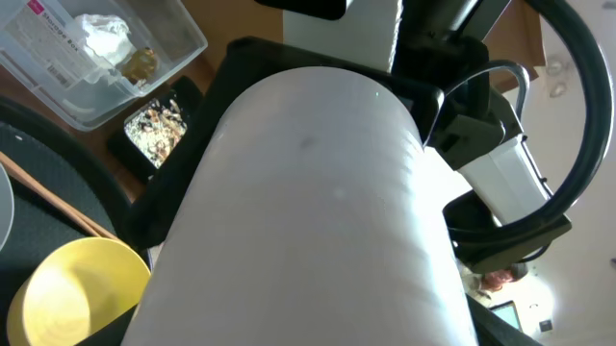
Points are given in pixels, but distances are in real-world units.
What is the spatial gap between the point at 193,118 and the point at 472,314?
0.321 ft

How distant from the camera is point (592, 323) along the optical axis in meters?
3.332

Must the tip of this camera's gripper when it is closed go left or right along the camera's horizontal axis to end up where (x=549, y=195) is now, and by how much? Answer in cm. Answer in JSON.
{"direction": "right", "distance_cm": 25.6}

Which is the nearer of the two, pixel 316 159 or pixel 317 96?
pixel 316 159

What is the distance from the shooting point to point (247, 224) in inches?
2.20

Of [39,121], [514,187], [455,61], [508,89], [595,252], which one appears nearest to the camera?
[455,61]

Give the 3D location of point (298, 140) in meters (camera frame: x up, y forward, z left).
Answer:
(0.007, 0.070, 0.002)

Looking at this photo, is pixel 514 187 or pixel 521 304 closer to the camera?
pixel 514 187

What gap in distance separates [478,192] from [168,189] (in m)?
0.304

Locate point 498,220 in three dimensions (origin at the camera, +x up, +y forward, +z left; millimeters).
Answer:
(-54, 354, -216)

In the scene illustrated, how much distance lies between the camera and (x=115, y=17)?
50.5 cm

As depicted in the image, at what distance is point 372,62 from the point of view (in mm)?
119

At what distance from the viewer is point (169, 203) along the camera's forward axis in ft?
0.324

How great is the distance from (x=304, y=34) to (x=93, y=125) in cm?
39.7

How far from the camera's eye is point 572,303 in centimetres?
328.2

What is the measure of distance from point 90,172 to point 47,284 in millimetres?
139

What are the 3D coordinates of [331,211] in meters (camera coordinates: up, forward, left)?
(-0.007, 0.056, -0.004)

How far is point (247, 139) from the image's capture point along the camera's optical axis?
7.5cm

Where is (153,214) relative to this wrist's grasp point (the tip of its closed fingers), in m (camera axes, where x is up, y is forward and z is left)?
(0.021, 0.000, 0.047)

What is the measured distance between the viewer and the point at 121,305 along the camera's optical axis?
333 millimetres

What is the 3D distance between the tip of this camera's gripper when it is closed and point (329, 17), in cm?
9.1

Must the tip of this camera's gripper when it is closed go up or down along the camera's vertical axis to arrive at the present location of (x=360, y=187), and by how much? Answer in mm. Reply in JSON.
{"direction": "up", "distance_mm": 31}

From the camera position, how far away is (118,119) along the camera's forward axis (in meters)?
0.458

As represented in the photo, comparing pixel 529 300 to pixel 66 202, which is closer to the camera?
pixel 66 202

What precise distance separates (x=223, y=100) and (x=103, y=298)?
32.5 cm

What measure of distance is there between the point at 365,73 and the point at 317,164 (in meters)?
0.068

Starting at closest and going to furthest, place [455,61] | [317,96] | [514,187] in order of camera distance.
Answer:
[317,96] → [455,61] → [514,187]
